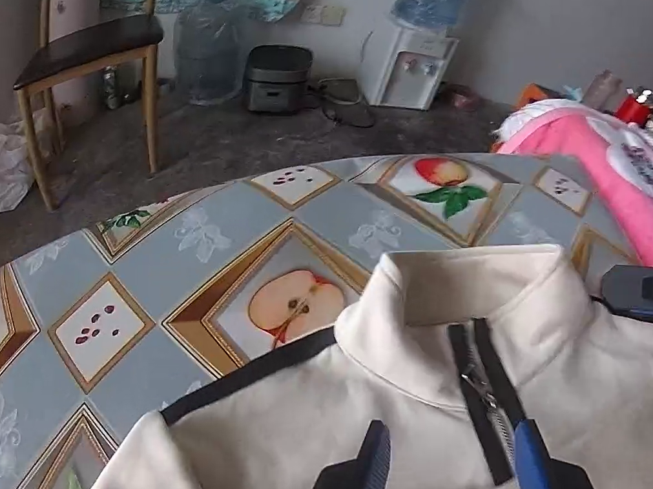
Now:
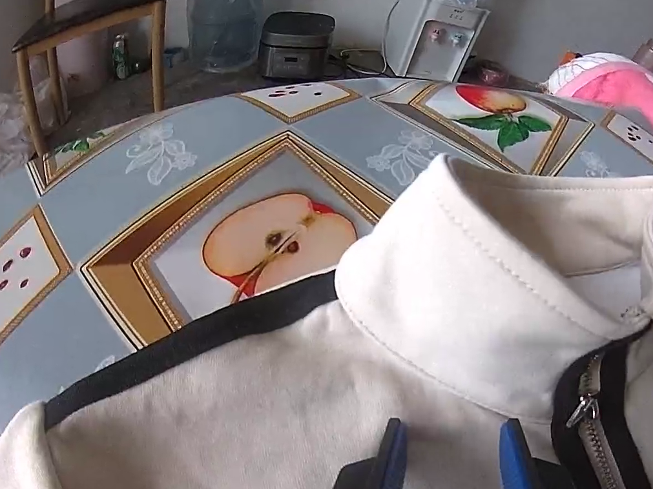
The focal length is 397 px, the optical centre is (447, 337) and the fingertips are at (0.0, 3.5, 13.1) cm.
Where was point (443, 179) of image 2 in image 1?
[392, 265]
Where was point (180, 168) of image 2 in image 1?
[220, 248]
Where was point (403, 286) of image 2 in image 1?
[375, 333]
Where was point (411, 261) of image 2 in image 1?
[378, 318]
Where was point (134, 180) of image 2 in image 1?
[186, 257]
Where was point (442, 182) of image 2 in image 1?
[391, 267]
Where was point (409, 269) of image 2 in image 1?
[378, 323]
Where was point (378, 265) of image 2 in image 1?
[358, 321]
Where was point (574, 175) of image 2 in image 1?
[495, 242]
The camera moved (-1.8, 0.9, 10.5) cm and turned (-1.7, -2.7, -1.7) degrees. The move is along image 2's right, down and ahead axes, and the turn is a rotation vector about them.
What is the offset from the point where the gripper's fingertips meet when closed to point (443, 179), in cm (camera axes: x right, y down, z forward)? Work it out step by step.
In image 1: (392, 265)
Lens distortion: too large to triangulate
Depth by eye ~ 11.3 cm
Right of the camera ~ -0.1 cm
Down from the camera ~ -4.8 cm
Offset = (right, down, depth) - fingertips = (-0.1, -4.8, 11.3) - (0.0, 3.5, 13.1) = (-0.1, -8.3, -1.8) cm
Would the fingertips close on that exact spot? no
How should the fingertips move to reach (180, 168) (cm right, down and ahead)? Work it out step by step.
In image 1: (220, 248)
Lens distortion: too large to triangulate
Depth by eye ~ 15.7 cm
Right of the camera ~ -13.8 cm
Down from the camera ~ -8.8 cm
Offset = (right, down, depth) - fingertips = (-13.8, -8.8, 15.7) - (0.0, 3.5, 13.1) = (-13.8, -12.3, 2.6) cm
Would the fingertips close on that exact spot? no
